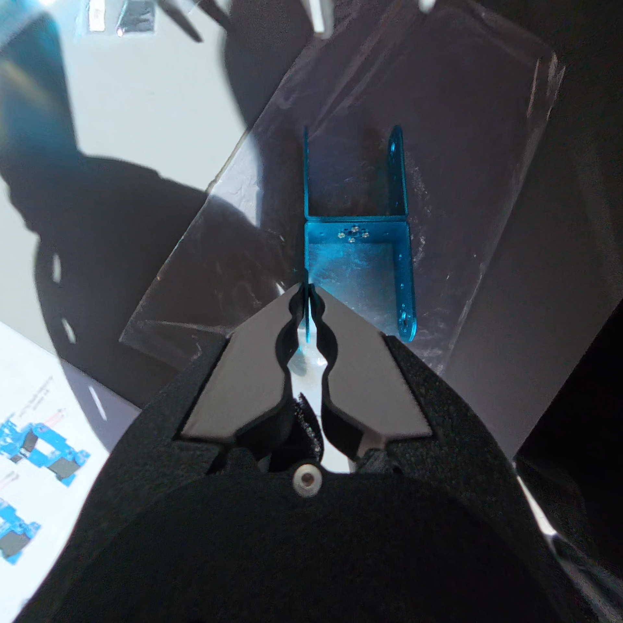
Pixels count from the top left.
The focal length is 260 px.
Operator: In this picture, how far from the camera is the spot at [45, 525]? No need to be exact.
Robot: 13 centimeters.
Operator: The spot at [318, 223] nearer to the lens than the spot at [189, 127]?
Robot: Yes.
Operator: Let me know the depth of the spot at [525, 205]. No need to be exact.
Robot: 17 centimeters.
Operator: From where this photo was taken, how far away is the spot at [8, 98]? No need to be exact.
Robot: 18 centimeters.
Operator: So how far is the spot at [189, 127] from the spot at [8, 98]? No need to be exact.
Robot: 13 centimeters.
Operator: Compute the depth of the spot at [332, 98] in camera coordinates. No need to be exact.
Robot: 18 centimeters.
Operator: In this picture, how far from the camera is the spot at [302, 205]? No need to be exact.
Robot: 17 centimeters.
